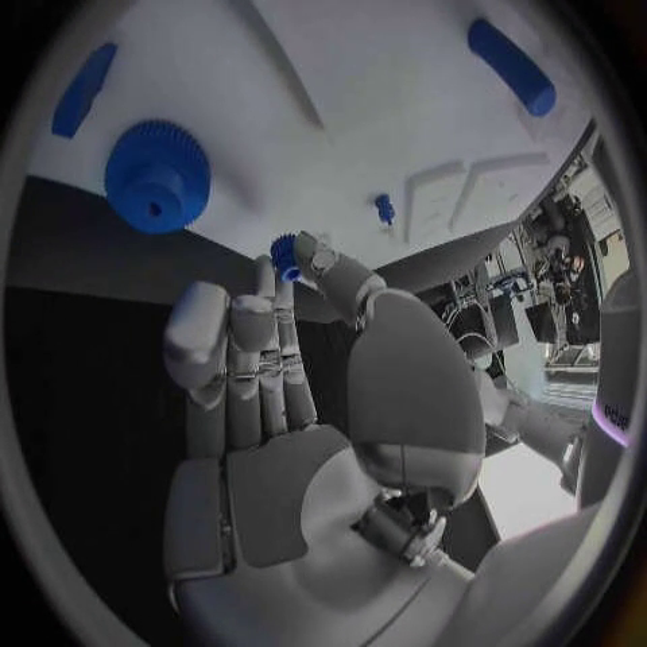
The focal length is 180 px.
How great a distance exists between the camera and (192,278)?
7.28 inches

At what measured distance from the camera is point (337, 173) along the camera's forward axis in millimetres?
108

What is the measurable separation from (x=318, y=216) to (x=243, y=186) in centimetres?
6.8

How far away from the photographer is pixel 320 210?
0.461 ft

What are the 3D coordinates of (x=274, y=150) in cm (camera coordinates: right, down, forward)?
(-2.4, -7.7, 8.3)

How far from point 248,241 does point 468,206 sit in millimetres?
237

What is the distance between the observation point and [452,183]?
0.11 metres

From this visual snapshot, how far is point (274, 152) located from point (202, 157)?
3.9 cm

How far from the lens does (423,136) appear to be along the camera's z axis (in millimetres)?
81

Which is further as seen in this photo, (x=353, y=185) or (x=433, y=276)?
(x=433, y=276)

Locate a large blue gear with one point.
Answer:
[157,174]

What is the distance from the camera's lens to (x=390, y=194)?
0.440ft

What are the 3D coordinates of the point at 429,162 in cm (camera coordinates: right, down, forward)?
(8.4, -9.6, 10.1)

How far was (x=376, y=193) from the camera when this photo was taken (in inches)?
5.17

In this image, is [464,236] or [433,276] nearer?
[464,236]

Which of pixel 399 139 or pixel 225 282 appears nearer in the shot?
pixel 399 139

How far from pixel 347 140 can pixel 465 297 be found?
1456 mm

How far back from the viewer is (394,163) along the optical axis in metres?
0.10
